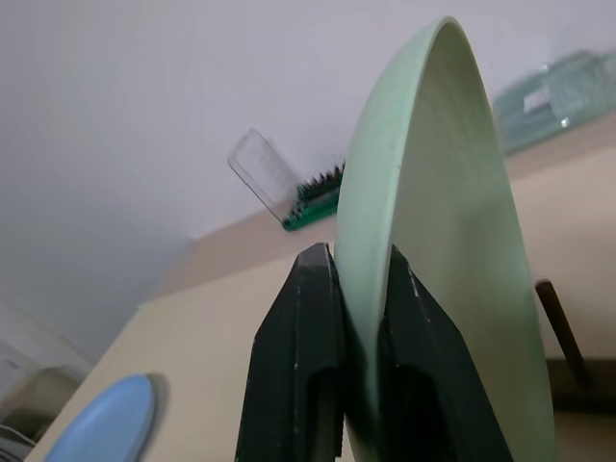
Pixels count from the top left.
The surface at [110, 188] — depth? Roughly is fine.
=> Estimated at 33 in.
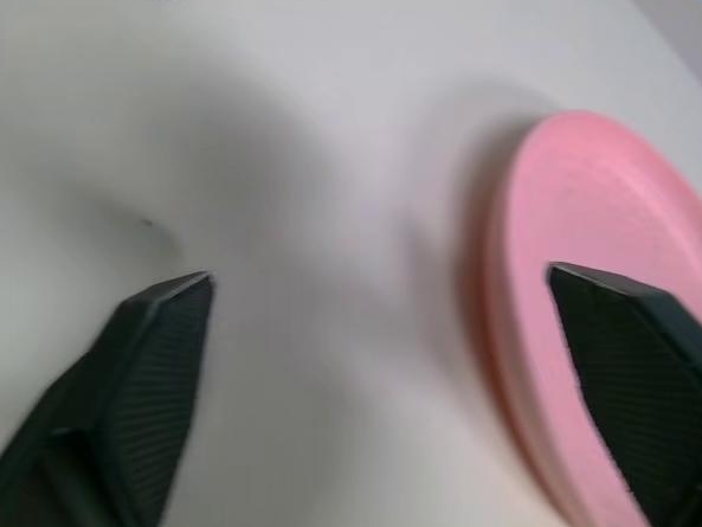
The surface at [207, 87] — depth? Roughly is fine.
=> Estimated at 5 in.
